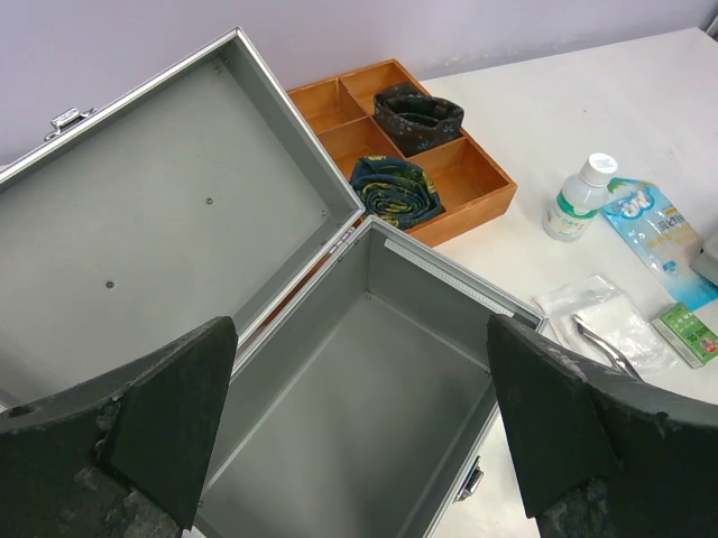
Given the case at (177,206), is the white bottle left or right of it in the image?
Right.
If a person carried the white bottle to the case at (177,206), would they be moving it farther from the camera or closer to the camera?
Closer.
